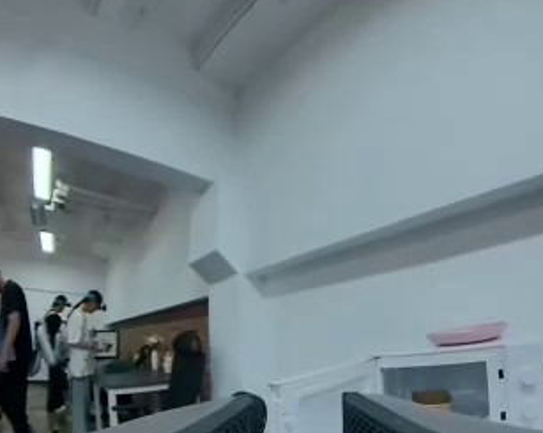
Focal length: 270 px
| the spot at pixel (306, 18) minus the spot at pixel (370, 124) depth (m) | 0.6 |
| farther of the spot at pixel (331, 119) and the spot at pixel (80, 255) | spot at pixel (80, 255) |
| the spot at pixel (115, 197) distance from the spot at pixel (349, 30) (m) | 3.6 |
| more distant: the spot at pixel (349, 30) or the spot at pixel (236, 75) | spot at pixel (236, 75) |
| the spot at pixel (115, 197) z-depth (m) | 3.7 |
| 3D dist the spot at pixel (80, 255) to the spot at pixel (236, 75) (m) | 4.9 |
